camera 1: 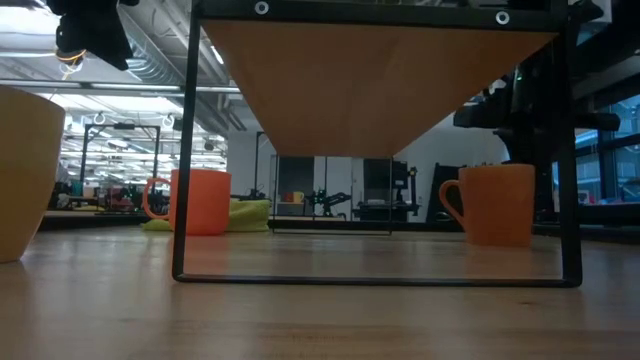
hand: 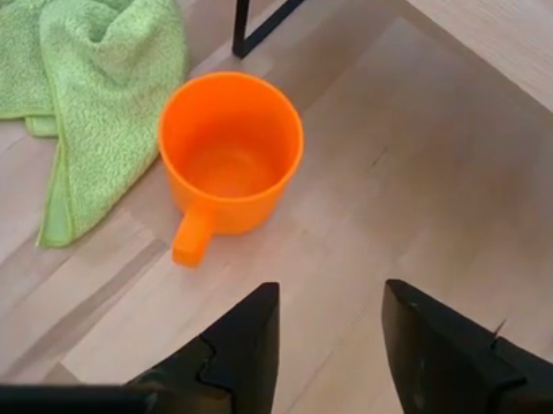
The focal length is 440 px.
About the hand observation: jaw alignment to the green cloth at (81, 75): left 16.0 centimeters, then up 5.2 centimeters
